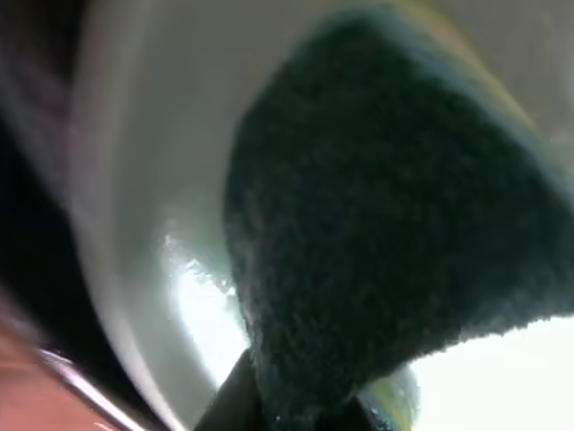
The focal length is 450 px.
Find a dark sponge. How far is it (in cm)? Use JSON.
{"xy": [394, 214], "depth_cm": 8.8}
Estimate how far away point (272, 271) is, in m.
0.09
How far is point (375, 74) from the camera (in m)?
0.09
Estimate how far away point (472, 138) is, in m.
0.09
